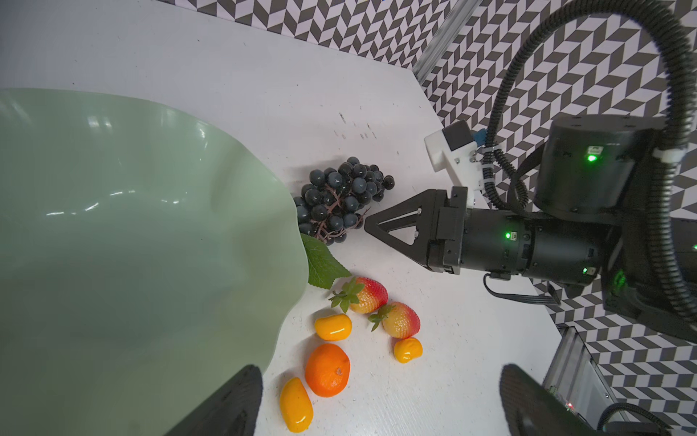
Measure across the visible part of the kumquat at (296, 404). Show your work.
Actual span ≈ 2.4 cm
Edge pixels: (281, 412), (309, 399)
Span in the image = √((309 − 281)² + (412 − 399)²) = 31 px
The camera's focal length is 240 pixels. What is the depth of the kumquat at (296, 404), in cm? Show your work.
Distance from the camera = focal length × actual span / span in the image = 240 × 2.4 / 31 = 18.6 cm
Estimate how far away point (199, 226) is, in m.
0.218
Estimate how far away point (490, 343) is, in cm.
38.2
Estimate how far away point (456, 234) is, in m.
0.200
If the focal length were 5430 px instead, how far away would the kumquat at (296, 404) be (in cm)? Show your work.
Distance from the camera = focal length × actual span / span in the image = 5430 × 2.4 / 31 = 420.4 cm
